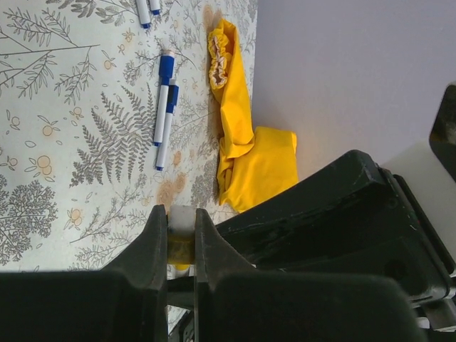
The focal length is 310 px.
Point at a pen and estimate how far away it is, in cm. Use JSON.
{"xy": [167, 58], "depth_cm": 35.1}
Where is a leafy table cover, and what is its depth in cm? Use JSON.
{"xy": [26, 185], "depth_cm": 22.5}
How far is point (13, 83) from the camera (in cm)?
20.5
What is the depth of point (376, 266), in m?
0.123
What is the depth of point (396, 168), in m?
0.153
